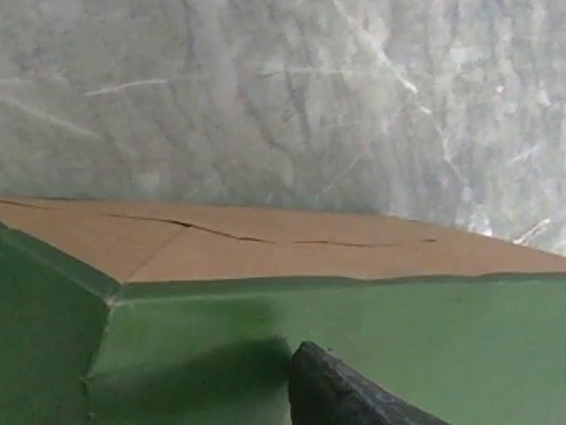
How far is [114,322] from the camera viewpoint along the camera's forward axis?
4.78 inches

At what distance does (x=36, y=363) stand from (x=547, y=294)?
14.8cm

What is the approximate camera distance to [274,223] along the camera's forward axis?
242 millimetres

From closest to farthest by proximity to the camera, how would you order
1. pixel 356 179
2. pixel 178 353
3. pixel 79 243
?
pixel 178 353 < pixel 79 243 < pixel 356 179

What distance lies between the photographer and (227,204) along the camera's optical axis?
10.77 inches

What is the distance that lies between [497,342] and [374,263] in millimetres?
44

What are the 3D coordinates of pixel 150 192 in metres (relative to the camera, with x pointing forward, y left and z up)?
(0.248, 0.047, 0.007)

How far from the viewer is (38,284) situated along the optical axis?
0.462 feet

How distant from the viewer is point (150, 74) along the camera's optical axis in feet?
0.774

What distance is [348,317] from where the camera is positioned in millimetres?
162

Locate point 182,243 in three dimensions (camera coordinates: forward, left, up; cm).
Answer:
(17.8, 2.5, -0.8)

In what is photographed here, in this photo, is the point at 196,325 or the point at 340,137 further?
the point at 340,137

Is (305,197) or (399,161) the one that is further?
(399,161)

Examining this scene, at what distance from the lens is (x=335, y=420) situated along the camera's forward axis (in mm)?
113

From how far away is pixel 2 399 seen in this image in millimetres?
148

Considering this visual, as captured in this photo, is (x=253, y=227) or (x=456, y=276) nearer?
(x=456, y=276)

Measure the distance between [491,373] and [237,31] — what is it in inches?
5.48

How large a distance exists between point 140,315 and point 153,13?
0.446ft

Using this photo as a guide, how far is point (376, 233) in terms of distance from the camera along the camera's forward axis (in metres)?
0.254

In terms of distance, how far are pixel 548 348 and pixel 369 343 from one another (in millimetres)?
82

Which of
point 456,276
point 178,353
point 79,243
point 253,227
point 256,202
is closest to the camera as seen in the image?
point 178,353

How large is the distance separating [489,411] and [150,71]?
14.7cm

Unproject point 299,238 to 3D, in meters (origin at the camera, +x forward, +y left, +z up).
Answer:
(0.216, -0.004, -0.008)
